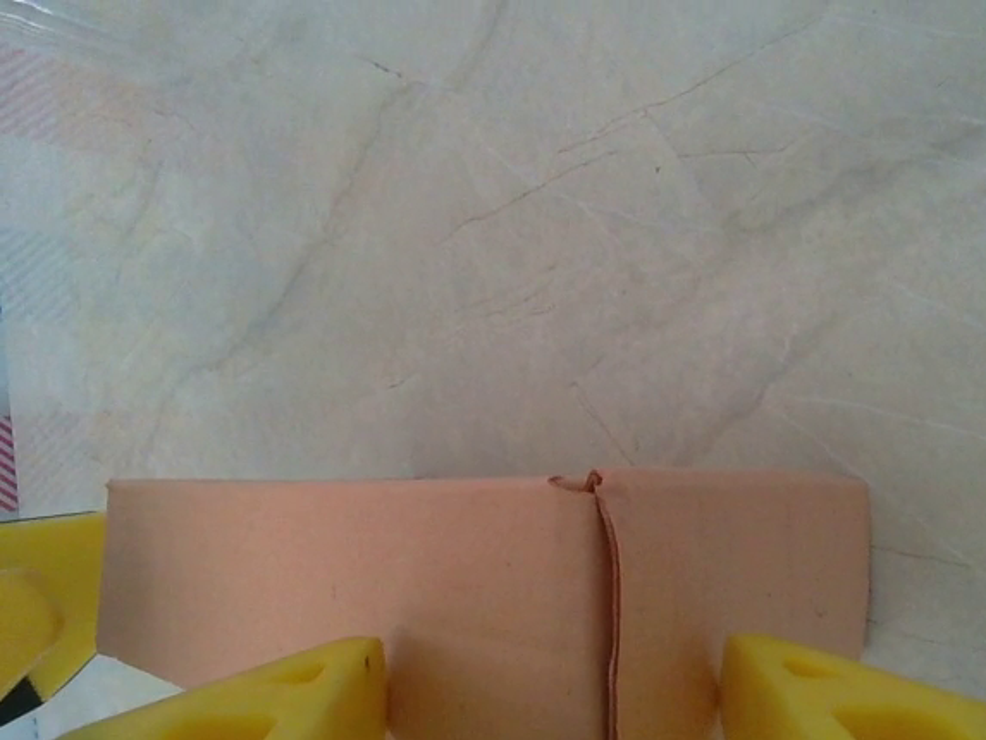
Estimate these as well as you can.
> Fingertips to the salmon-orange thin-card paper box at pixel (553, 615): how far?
0.7 in.
